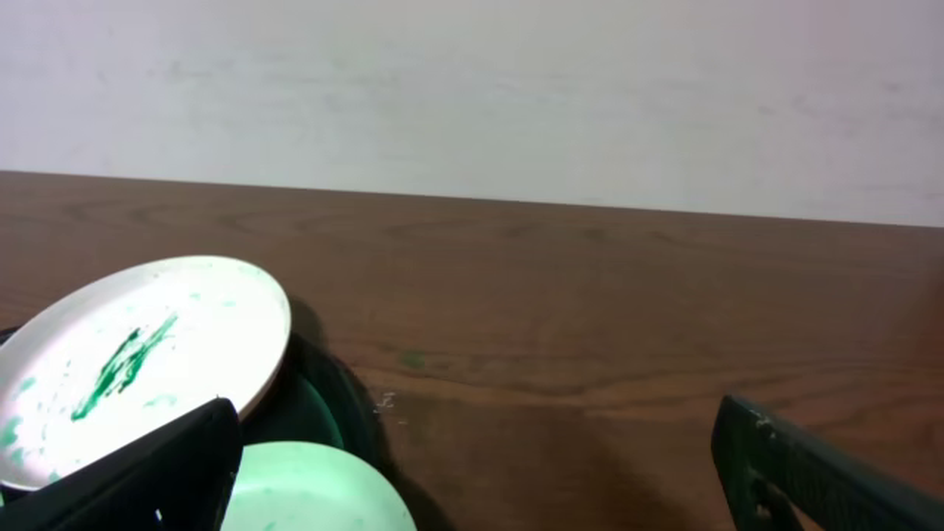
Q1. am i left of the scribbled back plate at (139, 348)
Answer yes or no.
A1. no

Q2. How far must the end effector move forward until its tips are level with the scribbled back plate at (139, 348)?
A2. The scribbled back plate at (139, 348) is 19.9 centimetres ahead.

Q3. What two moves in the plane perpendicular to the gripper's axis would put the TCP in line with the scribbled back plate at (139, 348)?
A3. To center the scribbled back plate at (139, 348) on the tool axis, the gripper moves 22.7 centimetres to the left and 11.8 centimetres down.

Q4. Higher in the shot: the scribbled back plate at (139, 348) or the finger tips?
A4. The scribbled back plate at (139, 348) is higher in the shot.

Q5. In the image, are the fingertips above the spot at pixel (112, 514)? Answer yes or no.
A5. Yes.

